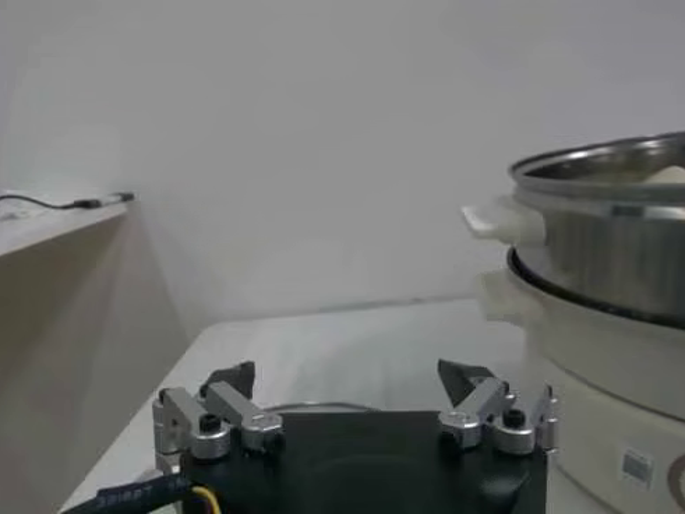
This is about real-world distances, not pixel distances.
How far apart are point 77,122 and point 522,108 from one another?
26.00 inches

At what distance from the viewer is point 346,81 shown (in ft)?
2.134

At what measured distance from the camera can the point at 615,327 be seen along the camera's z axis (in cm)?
26.2

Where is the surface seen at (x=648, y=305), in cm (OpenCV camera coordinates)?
(15.9, 2.5, 24.6)

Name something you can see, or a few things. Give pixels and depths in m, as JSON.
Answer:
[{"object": "steamer", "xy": [653, 250], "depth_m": 0.240}]

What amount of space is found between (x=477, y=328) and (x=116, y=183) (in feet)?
1.920

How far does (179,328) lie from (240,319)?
111mm

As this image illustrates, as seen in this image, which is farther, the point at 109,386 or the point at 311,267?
the point at 109,386

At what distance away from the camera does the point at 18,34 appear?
67.3 cm

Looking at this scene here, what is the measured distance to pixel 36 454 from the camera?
0.858 m

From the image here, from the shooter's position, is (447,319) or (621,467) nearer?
(621,467)

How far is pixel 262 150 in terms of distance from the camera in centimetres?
68.3

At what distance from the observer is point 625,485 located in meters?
0.279

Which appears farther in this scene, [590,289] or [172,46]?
[172,46]

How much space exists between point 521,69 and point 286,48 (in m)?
0.320

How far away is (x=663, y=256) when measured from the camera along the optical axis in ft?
0.778

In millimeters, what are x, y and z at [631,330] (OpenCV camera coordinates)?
(156, 40, 254)

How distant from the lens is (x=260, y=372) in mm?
568
